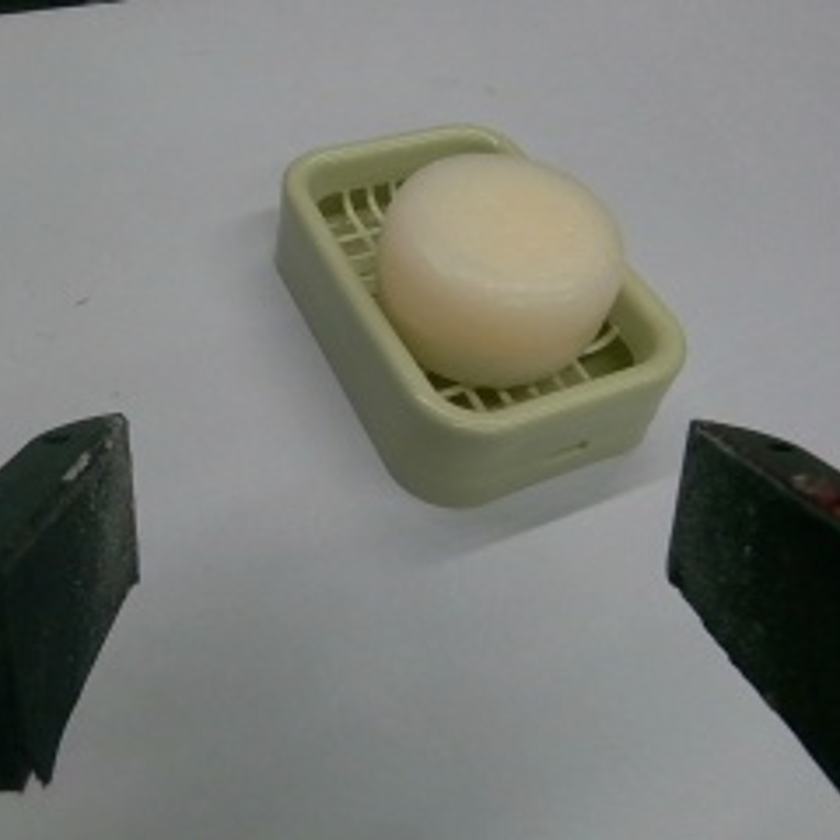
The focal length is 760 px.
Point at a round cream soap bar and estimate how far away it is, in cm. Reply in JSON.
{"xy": [498, 267], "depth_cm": 19.2}
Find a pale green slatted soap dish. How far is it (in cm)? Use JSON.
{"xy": [369, 376], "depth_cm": 20.9}
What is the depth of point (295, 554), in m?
0.20
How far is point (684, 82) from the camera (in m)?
0.35
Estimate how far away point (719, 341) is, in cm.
25.5
